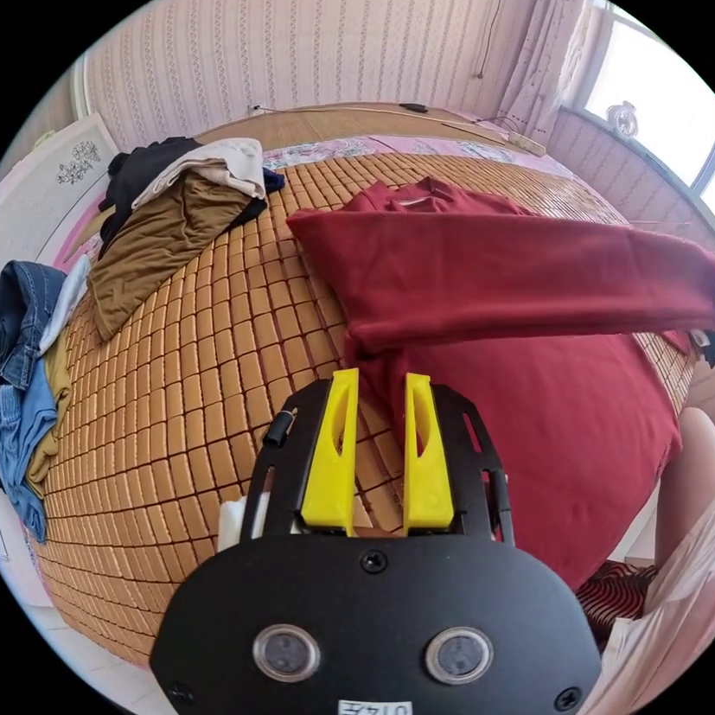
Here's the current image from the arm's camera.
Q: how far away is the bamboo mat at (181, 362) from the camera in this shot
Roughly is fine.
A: About 231 mm
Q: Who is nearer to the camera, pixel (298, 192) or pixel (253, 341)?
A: Pixel (253, 341)
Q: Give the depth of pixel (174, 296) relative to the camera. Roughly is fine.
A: About 273 mm
